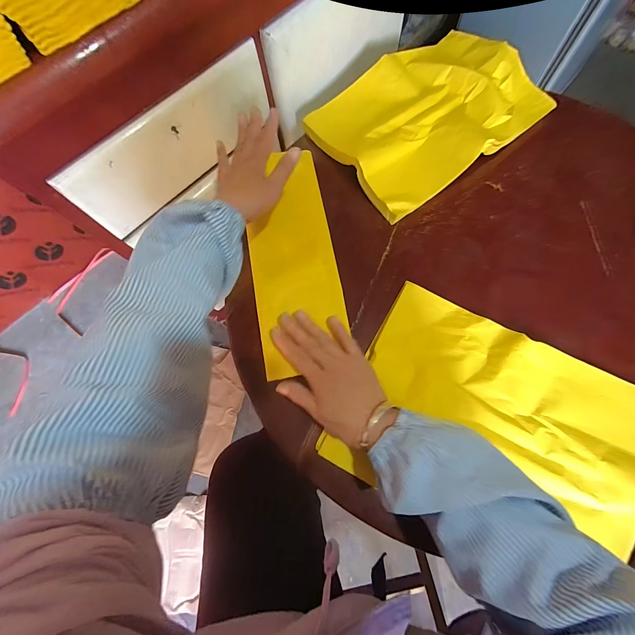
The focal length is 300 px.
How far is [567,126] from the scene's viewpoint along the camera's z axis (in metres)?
0.496

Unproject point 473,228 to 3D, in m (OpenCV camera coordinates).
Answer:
(0.243, -0.140, 0.464)

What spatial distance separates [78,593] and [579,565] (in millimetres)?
326

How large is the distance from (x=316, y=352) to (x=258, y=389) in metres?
0.106

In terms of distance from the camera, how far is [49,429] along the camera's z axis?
192 millimetres

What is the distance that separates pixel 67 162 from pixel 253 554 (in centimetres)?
54.8

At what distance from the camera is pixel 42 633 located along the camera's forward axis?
5.37 inches

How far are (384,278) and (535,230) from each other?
0.245 meters

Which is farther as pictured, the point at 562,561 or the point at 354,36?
the point at 354,36

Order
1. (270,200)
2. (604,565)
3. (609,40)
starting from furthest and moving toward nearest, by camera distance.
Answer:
1. (609,40)
2. (270,200)
3. (604,565)

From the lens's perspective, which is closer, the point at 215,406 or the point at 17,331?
the point at 215,406

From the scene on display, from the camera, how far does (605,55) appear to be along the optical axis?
1244 mm

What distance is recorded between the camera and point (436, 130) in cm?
48.0

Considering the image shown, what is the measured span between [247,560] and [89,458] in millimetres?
275

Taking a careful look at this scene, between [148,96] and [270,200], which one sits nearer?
[270,200]

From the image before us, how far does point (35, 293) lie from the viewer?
98.4cm

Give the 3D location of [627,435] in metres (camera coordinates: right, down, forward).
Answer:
(0.380, 0.145, 0.364)

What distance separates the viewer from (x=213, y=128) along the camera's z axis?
1.487 ft

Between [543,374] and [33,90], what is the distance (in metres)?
0.658

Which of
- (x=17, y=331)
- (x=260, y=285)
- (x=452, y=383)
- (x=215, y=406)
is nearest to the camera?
(x=452, y=383)

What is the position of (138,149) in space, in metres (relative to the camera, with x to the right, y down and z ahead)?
(-0.241, -0.227, 0.400)

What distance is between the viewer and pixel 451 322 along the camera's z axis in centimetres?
41.4

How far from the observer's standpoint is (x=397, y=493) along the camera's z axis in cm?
27.8
